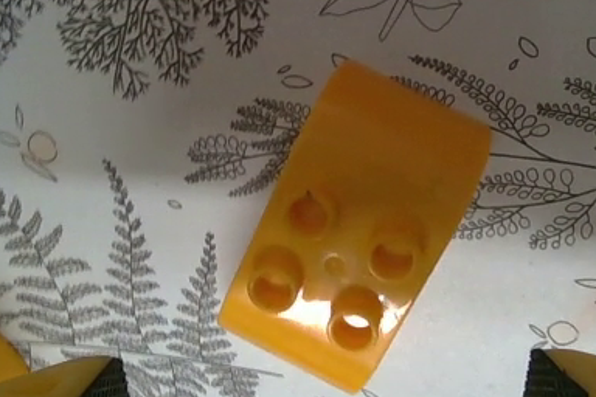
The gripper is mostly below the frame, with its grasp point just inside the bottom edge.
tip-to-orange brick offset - right 1 centimeter; up 1 centimeter; forward 2 centimeters
